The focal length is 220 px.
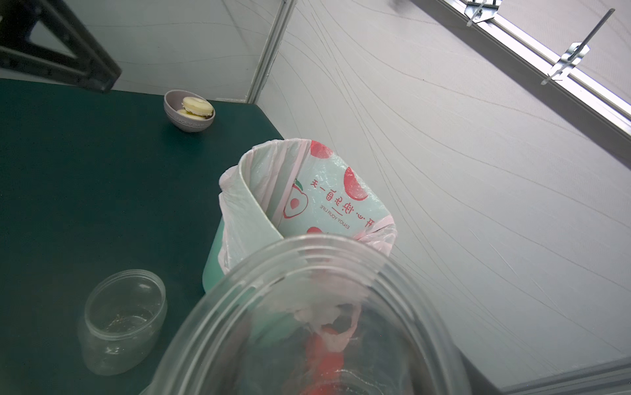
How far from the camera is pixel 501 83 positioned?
47.5 cm

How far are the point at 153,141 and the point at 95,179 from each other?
15.5 centimetres

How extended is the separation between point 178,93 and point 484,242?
2.892ft

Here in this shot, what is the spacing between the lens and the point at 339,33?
67.6cm

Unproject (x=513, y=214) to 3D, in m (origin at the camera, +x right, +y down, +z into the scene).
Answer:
(0.435, 0.048, 0.508)

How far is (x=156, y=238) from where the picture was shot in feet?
1.318

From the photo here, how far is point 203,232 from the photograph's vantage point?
1.501ft

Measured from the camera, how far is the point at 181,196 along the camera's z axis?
480 millimetres

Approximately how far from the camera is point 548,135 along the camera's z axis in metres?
0.447

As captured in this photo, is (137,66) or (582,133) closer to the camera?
(582,133)

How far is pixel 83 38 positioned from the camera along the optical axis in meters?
0.158

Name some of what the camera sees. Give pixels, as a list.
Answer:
- clear jar (307, 291)

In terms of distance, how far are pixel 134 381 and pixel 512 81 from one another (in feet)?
2.617

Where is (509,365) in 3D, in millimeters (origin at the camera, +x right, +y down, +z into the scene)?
(485, 423, 576)

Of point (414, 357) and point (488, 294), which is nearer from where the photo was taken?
point (414, 357)

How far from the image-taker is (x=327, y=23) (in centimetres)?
69.4

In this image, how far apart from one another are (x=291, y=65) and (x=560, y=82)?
0.723 meters

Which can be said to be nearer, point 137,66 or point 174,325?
point 174,325
